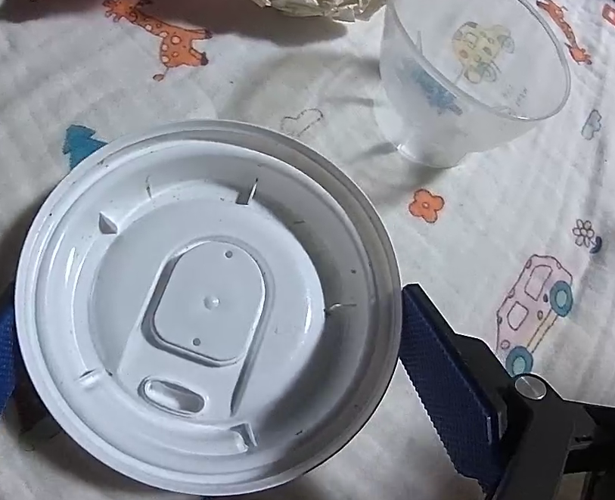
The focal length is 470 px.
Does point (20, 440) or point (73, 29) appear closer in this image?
point (20, 440)

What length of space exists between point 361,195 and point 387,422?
65 mm

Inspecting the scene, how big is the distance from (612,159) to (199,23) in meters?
0.193

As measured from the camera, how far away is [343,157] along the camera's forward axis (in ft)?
0.493

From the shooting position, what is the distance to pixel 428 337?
4.04 inches

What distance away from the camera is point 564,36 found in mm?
208

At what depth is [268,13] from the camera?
0.537 feet

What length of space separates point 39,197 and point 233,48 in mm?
86

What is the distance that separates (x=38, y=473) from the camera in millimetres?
99

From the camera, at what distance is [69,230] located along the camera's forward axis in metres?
0.105

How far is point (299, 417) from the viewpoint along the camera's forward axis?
0.365 ft

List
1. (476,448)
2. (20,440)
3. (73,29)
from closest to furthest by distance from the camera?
(476,448), (20,440), (73,29)

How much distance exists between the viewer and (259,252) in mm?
124

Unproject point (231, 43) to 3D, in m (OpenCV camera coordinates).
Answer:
(-0.026, -0.074, 0.155)

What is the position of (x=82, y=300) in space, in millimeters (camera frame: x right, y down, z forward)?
(-55, 14, 106)

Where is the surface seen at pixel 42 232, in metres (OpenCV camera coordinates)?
(-0.063, -0.002, 0.100)

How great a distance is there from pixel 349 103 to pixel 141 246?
88 millimetres

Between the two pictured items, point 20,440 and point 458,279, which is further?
point 458,279

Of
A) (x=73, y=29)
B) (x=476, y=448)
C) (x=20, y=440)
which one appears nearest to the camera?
(x=476, y=448)

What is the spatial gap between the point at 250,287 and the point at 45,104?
0.298 feet

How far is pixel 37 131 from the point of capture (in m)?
0.126

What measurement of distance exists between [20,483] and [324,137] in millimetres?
140

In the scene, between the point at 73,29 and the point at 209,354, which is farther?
the point at 73,29
